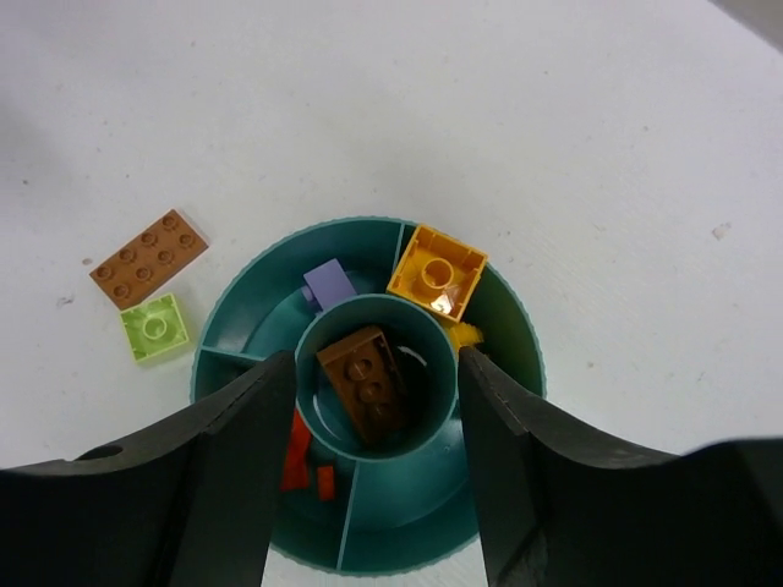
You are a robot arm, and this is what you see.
Q1. If the column index for the brown lego seen at (159, 253) were accidentally copied from the purple brick seen at (327, 287), would it be too small or too large, with columns numbered left to right?
A1. too large

Q2. To keep clear of the brown lego seen at (159, 253), which way should the gripper head, left or right, from the camera's view?
A2. right

